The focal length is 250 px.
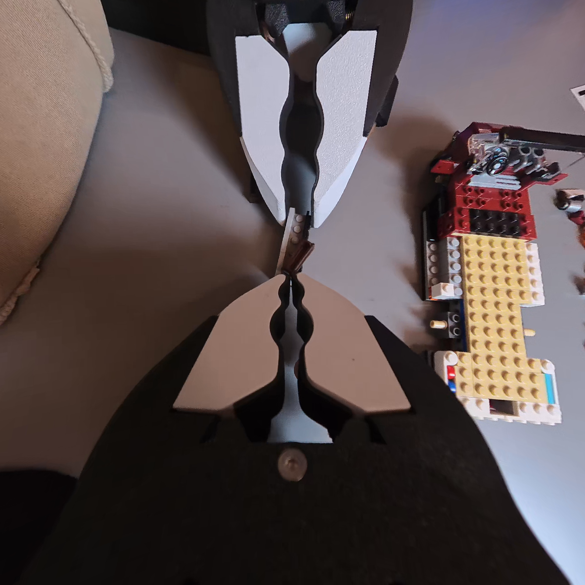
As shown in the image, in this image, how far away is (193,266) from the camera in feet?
0.540

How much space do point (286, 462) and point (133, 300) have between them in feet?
0.492

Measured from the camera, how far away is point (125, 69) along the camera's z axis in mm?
194

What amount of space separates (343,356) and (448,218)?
132mm

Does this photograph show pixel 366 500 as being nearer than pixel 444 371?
Yes

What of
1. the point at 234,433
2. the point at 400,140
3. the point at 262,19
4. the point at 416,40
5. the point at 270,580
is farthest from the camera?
the point at 416,40

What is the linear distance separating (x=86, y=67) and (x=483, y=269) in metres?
0.289

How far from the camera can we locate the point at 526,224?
15.4 centimetres

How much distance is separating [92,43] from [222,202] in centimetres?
12.7

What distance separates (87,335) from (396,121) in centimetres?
26.9

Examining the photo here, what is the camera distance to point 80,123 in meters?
0.167

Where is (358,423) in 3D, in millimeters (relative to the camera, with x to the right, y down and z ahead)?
(16, 32, 60)

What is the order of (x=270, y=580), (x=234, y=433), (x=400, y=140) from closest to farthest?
(x=270, y=580) → (x=234, y=433) → (x=400, y=140)

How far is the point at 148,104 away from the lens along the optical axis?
18.8cm

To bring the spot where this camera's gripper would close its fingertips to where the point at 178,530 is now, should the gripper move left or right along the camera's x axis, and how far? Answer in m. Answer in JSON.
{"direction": "left", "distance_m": 0.019}

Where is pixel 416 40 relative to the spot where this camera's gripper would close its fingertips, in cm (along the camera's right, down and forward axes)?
(10.8, -21.1, 7.0)

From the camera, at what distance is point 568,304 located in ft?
0.559

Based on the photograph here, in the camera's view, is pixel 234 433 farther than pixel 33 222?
No

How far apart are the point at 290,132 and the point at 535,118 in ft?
0.668

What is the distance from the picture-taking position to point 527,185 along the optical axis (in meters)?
0.153

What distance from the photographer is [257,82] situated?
0.124m

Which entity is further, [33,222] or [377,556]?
[33,222]

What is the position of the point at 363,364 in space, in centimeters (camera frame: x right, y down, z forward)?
(2.2, 2.2, 7.6)

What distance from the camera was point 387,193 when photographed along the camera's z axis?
183mm

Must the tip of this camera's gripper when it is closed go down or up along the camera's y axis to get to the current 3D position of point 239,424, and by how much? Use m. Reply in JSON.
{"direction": "down", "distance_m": 0.040}

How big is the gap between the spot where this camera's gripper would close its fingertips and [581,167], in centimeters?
25.1

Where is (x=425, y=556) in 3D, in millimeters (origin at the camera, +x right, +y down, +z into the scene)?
(21, 42, 39)
